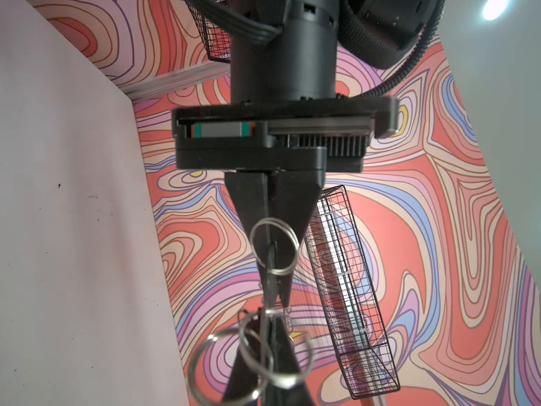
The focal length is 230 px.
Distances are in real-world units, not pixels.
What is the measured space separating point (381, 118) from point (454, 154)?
0.794 meters

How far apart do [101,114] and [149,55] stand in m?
0.220

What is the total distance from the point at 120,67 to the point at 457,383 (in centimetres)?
117.5

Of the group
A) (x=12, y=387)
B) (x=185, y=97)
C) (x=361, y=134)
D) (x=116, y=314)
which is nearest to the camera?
(x=361, y=134)

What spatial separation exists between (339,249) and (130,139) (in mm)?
621

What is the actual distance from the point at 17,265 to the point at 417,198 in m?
0.843

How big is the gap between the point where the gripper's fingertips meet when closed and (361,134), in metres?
0.090

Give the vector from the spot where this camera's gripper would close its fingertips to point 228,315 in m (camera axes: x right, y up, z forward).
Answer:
(-0.115, -0.237, 0.523)

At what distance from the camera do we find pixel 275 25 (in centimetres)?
10.4

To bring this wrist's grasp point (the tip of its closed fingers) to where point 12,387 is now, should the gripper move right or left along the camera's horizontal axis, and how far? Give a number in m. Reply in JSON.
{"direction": "left", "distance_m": 0.262}

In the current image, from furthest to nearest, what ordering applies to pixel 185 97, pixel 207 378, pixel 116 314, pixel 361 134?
pixel 185 97
pixel 207 378
pixel 116 314
pixel 361 134

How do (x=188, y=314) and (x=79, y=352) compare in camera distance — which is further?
(x=188, y=314)

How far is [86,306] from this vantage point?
330 mm

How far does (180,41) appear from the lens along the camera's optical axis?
1.915ft

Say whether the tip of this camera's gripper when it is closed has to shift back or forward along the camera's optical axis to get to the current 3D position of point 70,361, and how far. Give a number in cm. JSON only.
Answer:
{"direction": "forward", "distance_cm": 19.3}

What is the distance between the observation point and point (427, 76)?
29.09 inches

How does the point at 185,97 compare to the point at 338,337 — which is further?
the point at 185,97

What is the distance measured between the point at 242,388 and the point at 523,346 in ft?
3.066

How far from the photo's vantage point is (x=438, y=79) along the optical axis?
0.739 meters

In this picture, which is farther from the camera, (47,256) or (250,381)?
(47,256)

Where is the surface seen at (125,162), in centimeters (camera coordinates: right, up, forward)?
(-35.0, 9.1, 53.1)

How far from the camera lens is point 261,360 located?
7.0cm

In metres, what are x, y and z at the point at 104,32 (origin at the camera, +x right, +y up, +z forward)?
(-0.377, 0.362, 0.500)

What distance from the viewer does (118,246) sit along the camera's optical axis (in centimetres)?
43.5

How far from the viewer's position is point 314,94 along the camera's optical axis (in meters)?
0.112

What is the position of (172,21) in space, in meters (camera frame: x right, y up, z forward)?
(-0.234, 0.404, 0.531)

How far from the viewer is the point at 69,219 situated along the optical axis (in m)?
0.337
